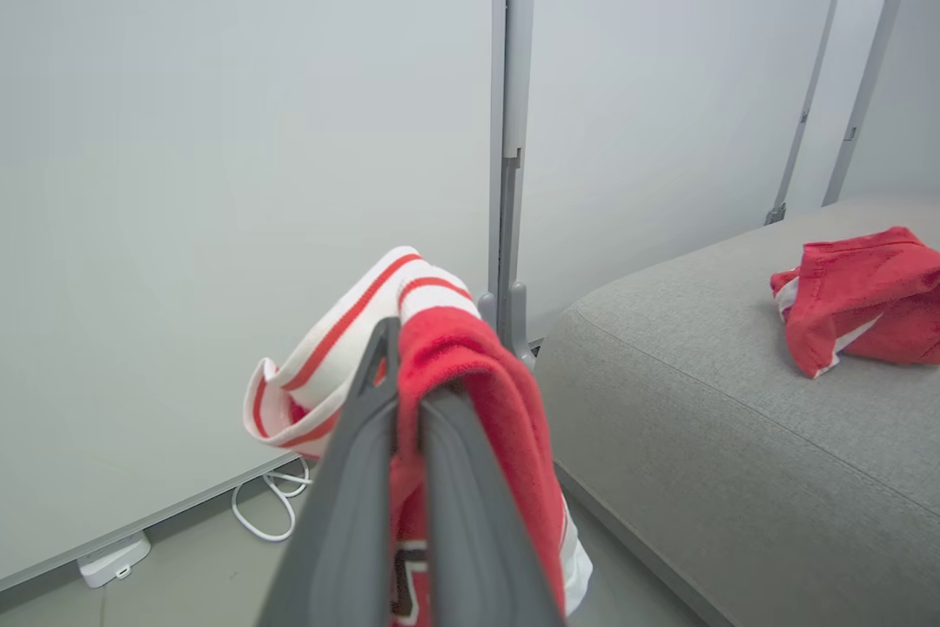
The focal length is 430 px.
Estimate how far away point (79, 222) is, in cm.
45.6
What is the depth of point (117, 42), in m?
0.418
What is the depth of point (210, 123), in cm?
48.7
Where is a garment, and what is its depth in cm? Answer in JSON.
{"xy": [875, 297], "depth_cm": 34.0}
